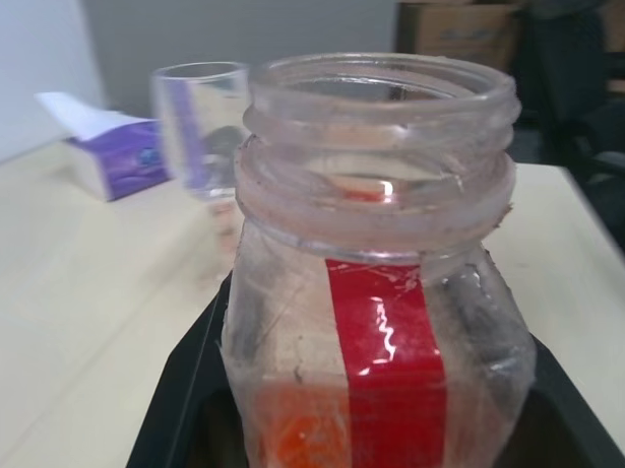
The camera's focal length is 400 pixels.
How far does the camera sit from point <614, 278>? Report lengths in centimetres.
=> roughly 33.8 centimetres
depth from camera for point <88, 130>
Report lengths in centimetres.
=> roughly 48.4 centimetres
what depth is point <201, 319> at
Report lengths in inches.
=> roughly 2.9 inches
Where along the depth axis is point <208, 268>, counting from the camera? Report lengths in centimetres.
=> roughly 36.5 centimetres
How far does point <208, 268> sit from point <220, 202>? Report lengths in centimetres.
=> roughly 9.4 centimetres
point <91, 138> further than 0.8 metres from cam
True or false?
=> false
